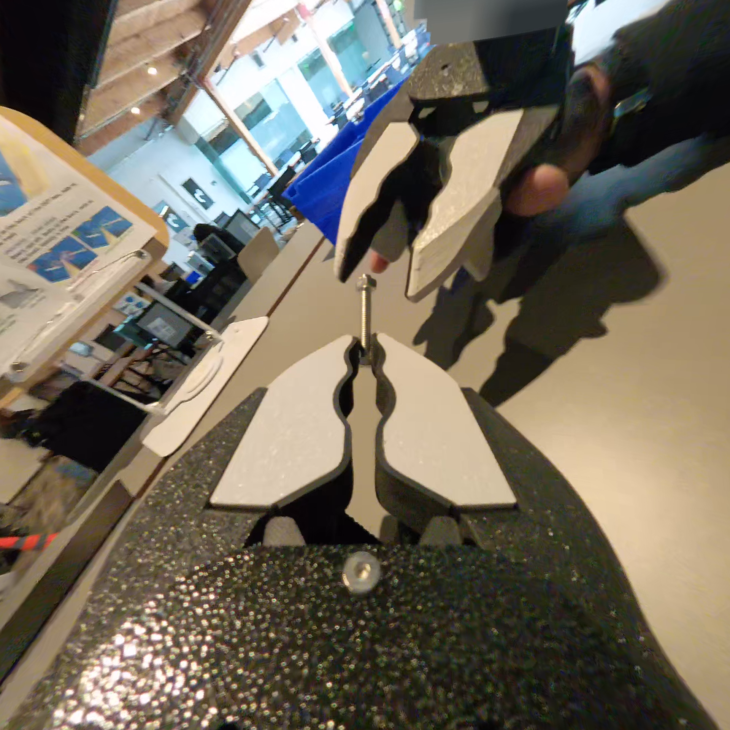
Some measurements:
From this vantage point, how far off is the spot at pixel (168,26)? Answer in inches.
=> It's roughly 190.9 inches from the lens.
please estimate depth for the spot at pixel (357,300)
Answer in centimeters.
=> Its depth is about 33.4 centimeters.
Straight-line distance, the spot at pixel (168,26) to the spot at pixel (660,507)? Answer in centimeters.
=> Approximately 787.7 centimeters.
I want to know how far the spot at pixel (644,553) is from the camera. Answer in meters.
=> 0.105 meters, roughly.
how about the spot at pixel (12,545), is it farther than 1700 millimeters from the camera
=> yes
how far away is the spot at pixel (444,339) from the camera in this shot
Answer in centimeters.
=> The camera is 22.2 centimeters from the spot at pixel (444,339).
